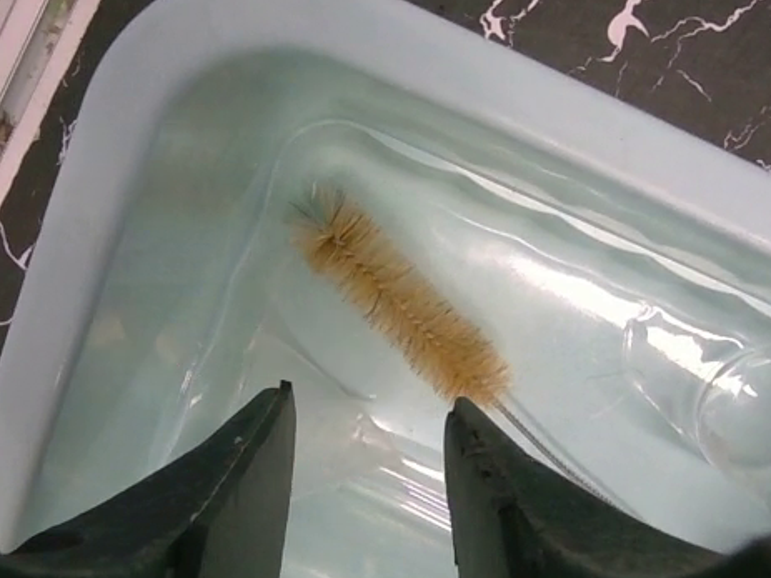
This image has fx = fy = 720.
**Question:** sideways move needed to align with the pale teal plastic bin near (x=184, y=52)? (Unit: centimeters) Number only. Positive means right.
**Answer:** -2.5

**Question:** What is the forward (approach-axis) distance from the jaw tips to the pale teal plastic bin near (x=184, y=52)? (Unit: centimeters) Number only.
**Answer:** 1.2

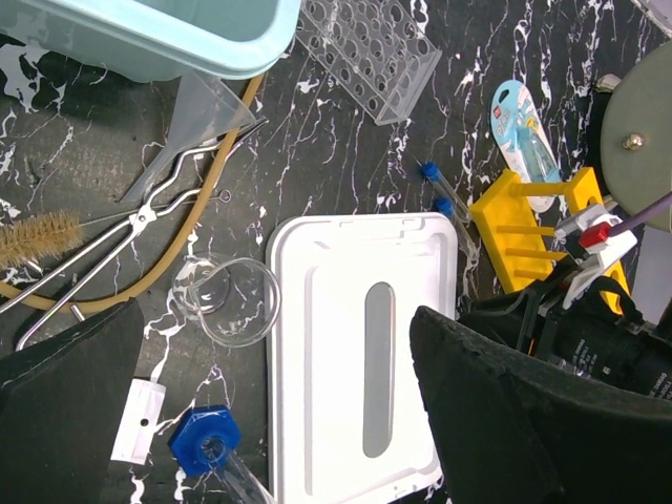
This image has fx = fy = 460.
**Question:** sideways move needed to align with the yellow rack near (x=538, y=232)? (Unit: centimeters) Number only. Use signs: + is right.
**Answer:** +26.5

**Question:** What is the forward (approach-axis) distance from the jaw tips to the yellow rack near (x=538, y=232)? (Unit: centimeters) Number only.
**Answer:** 23.0

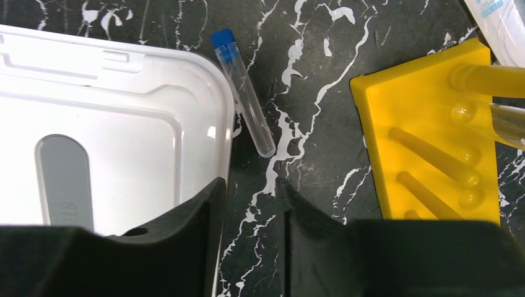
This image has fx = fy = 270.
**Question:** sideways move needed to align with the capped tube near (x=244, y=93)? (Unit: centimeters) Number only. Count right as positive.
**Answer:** -0.3

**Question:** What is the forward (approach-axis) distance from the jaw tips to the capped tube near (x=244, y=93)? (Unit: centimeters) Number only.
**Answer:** 6.0

